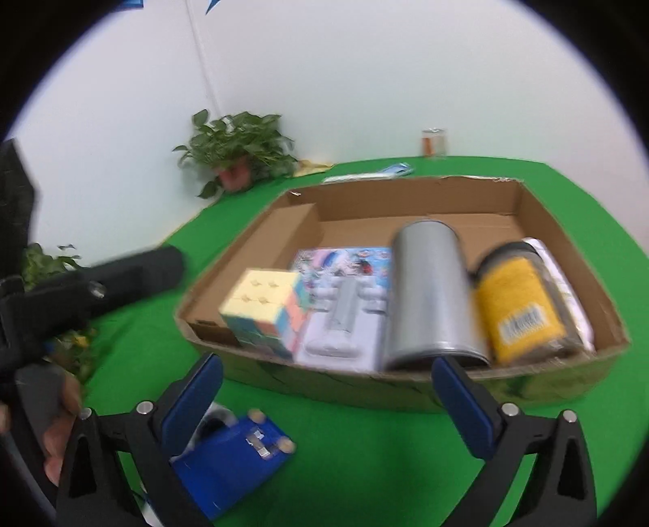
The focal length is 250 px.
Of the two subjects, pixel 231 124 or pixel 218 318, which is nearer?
pixel 218 318

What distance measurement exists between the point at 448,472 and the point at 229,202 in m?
0.947

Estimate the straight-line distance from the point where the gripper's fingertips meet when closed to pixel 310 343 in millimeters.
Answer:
64

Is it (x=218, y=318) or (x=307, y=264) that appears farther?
(x=307, y=264)

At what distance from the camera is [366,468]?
0.150 m

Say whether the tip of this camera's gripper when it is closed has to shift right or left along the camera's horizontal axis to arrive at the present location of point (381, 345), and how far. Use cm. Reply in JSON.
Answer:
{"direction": "right", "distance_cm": 3.9}

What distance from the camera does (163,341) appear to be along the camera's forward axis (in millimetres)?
324

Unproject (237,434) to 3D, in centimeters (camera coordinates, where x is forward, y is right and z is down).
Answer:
(16.1, -7.0, 12.5)

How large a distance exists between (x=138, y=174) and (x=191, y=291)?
0.689 metres

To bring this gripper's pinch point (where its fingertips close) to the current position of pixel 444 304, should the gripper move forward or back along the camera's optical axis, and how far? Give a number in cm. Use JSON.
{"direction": "forward", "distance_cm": 2.7}

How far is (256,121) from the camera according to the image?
77.5 centimetres

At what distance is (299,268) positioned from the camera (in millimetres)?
311

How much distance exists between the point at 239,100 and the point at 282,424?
1133 millimetres

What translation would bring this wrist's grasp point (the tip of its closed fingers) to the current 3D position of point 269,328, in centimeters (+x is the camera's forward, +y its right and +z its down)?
(5.1, -4.2, 0.2)

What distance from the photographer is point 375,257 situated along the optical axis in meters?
0.292

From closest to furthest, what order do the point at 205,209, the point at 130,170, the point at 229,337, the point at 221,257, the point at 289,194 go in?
the point at 229,337 → the point at 221,257 → the point at 289,194 → the point at 130,170 → the point at 205,209

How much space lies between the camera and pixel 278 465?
0.488ft

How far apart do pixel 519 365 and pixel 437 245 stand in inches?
5.03

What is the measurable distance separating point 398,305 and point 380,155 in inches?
33.50

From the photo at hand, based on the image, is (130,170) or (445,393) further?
(130,170)

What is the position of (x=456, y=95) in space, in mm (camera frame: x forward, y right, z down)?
(612, 466, -648)

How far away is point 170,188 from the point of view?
74.7 cm

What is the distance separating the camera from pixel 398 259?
0.722 ft

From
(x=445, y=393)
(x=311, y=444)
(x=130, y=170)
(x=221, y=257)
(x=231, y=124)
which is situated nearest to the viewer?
(x=445, y=393)

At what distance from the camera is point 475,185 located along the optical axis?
36.1 cm

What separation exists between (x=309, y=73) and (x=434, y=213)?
747 millimetres

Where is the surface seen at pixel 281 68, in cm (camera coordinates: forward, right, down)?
(69.6, -16.8, -81.0)
